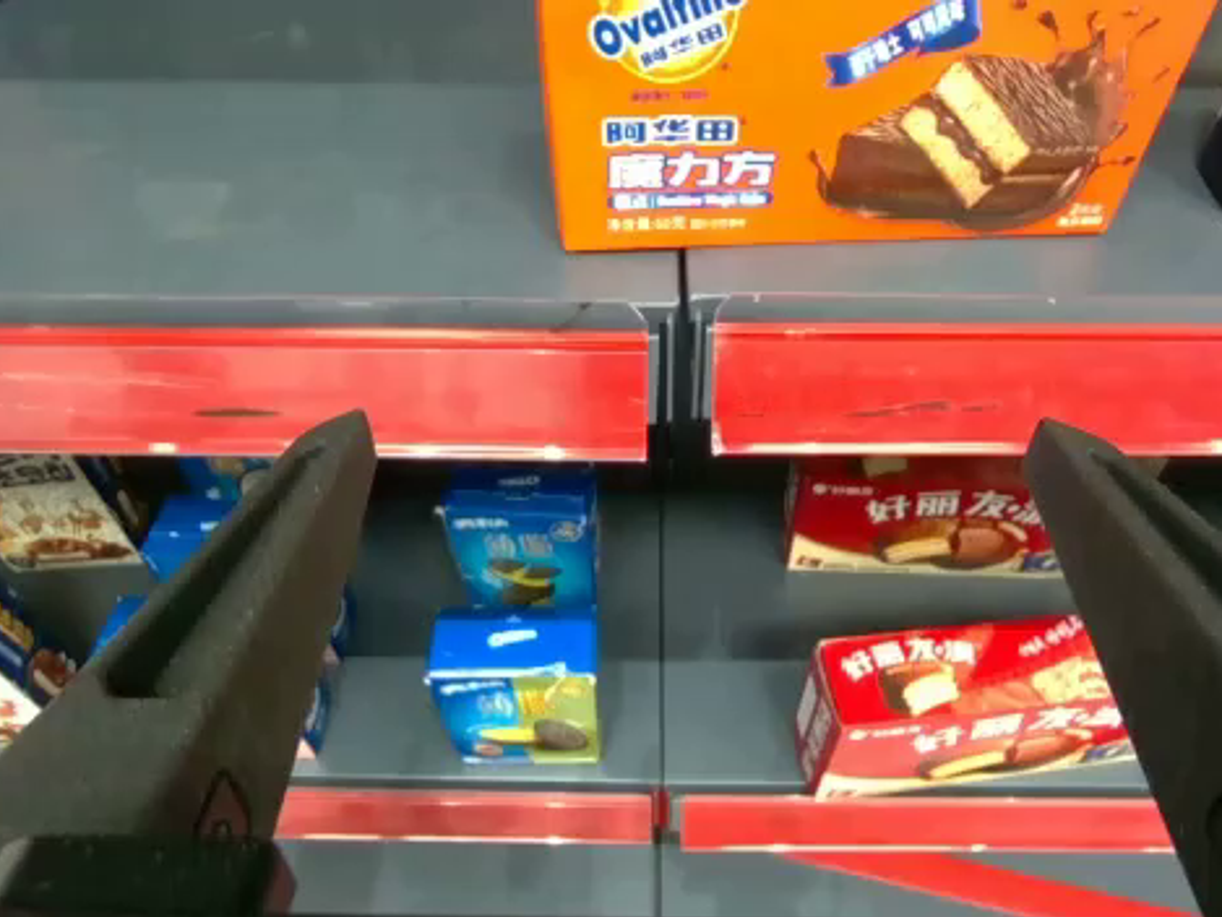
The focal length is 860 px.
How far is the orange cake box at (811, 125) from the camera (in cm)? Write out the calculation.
Physical size ~ 17.3 cm
Edges: (551, 125), (1155, 125)
Size in the image = 1155 - 551 = 604 px
Depth = focal length * physical size / size in the image = 860 * 17.3 / 604 = 24.6 cm
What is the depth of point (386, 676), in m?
0.61
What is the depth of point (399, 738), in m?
0.58
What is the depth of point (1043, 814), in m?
0.57
